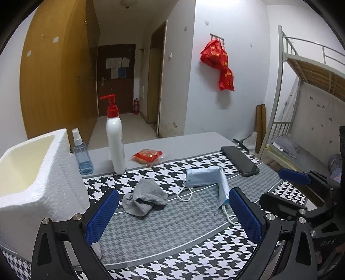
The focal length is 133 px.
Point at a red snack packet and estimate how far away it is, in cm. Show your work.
Position in the image: (147, 156)
Edge pixels: (135, 154), (160, 159)
Size in the image = √((160 - 135)² + (159 - 154)²) = 25 px
Physical size ≈ 7.6 cm
Distance = focal length × physical size / size in the image = 133 × 7.6 / 25 = 40.4 cm
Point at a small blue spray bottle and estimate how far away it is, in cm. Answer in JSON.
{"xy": [81, 153], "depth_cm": 28.2}
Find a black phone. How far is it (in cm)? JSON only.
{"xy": [240, 160], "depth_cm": 39.8}
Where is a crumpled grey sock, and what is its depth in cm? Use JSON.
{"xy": [145, 197], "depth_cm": 22.8}
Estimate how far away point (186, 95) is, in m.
1.294
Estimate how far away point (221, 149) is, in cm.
47.1
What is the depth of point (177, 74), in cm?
136.2
